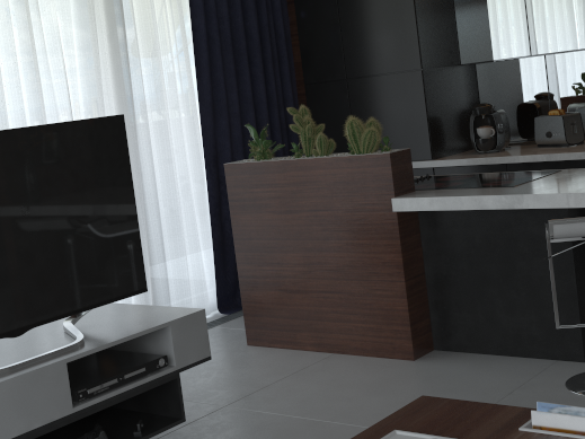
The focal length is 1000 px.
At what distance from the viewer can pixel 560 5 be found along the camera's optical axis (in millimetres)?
5931

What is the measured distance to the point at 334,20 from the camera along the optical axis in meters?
6.41

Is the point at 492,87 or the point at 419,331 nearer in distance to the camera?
the point at 419,331

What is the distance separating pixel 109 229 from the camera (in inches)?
149

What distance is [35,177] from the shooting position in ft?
11.6

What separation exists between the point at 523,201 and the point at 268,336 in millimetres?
1663

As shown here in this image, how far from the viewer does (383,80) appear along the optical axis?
625cm

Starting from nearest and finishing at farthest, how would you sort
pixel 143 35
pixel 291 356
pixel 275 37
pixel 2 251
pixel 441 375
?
1. pixel 2 251
2. pixel 441 375
3. pixel 291 356
4. pixel 143 35
5. pixel 275 37

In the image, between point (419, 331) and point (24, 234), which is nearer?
point (24, 234)

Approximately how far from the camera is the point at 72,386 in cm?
349

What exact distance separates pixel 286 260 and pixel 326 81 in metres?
1.92

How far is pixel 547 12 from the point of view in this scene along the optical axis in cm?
599

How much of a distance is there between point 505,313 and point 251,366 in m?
1.25

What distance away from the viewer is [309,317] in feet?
16.3

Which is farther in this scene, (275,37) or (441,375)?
(275,37)

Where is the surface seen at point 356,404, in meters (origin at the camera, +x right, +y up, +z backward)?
(0.26, -0.75, -4.12)

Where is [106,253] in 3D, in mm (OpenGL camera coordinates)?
(-705, -126, -3785)

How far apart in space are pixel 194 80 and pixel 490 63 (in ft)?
6.47

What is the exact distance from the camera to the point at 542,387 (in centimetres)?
404

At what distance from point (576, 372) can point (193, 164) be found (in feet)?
8.99

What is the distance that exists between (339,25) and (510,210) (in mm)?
2442

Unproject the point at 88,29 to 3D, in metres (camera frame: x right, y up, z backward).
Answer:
(-1.11, 1.03, -5.35)

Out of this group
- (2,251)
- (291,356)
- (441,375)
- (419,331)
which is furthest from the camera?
(291,356)
